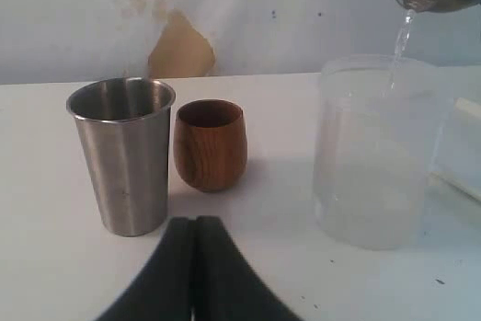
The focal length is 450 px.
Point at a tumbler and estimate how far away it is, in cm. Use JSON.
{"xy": [124, 156], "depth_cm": 35.0}
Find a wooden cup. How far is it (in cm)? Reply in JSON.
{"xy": [210, 143], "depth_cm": 42.9}
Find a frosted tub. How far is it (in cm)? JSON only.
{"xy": [376, 151], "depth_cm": 33.3}
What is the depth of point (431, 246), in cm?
38.6
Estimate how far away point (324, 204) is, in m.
0.40
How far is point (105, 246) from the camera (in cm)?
39.8
